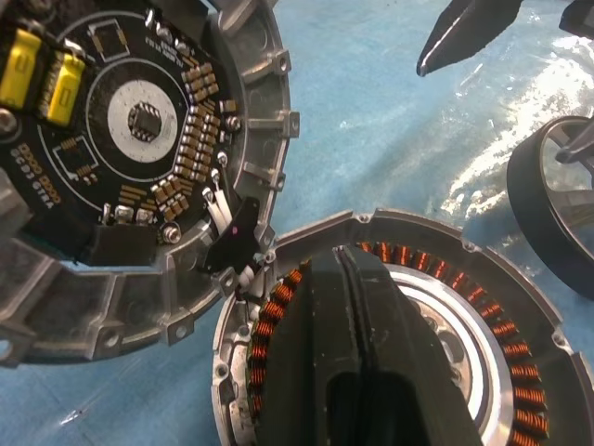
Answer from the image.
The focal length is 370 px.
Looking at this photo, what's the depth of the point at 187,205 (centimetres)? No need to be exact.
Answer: 8 cm
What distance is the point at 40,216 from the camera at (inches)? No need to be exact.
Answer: 2 in
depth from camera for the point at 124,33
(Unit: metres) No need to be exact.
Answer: 0.07 m
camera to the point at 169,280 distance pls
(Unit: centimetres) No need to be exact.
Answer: 8 cm
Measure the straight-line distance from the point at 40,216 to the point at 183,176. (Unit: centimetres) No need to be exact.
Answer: 3 cm
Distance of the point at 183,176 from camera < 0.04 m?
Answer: no
